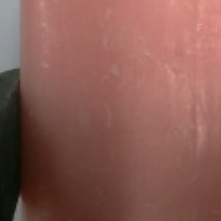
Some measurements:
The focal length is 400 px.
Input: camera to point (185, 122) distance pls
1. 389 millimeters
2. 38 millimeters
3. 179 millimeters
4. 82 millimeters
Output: 4. 82 millimeters
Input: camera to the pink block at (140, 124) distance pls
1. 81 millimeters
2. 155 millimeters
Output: 1. 81 millimeters
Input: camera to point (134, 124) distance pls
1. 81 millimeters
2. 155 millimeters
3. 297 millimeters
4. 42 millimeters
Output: 1. 81 millimeters
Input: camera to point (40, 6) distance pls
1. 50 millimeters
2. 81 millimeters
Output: 2. 81 millimeters
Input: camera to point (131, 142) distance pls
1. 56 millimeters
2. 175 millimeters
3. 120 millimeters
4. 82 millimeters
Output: 4. 82 millimeters
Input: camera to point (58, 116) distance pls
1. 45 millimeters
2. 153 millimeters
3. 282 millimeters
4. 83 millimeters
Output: 4. 83 millimeters
